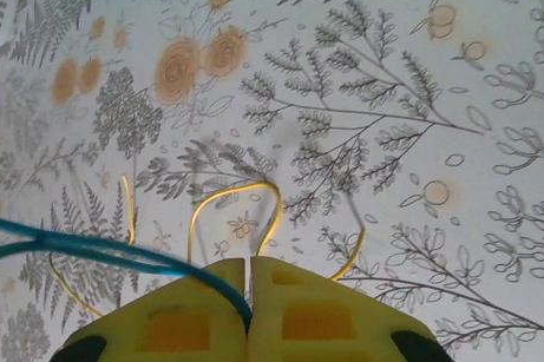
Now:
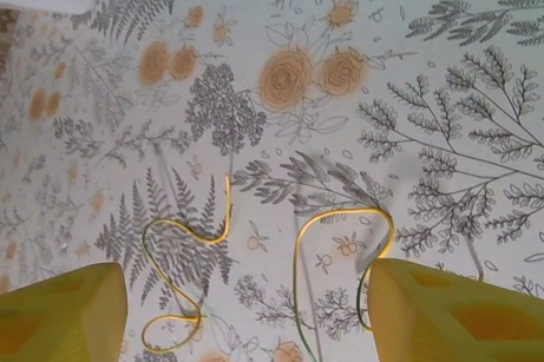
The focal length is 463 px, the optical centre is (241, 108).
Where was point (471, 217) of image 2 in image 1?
[348, 172]
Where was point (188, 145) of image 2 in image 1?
[97, 156]
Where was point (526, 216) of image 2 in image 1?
[397, 159]
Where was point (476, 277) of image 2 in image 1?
[358, 234]
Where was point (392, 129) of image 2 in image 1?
[272, 98]
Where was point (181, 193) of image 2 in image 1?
[92, 207]
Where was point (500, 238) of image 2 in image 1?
[376, 188]
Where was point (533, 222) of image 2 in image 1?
[404, 164]
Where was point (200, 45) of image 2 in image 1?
[103, 54]
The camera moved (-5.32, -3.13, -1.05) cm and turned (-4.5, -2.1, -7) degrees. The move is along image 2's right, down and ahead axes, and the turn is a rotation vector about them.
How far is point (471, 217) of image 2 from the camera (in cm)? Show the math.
Same point in image 1: (348, 172)
Lens distortion: small
Without the rotation = (348, 172) rotated by (4.5, 2.1, 7) degrees = (359, 149)
Disparity in x = 359 - 471 = -112 px
Pixels from centre = 359 - 241 = 118 px
Depth = (focal length × move right - pixels from centre × move ahead) / disparity = (463 × (-5.32) - 118 × (-1.05)) / (-112) = (-2463.16 - (-123.9)) / (-112) = -2339.26 / (-112) = 20.9 cm
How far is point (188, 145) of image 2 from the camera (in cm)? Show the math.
Same point in image 1: (97, 156)
Lens distortion: small
Without the rotation = (97, 156) rotated by (4.5, 2.1, 7) degrees = (113, 103)
Disparity in x = 113 - 188 = -75 px
Pixels from centre = 113 - 241 = -128 px
Depth = (focal length × move right - pixels from centre × move ahead) / disparity = (463 × (-5.32) - (-128) × (-1.05)) / (-75) = (-2463.16 - 134.4) / (-75) = -2597.56 / (-75) = 34.6 cm
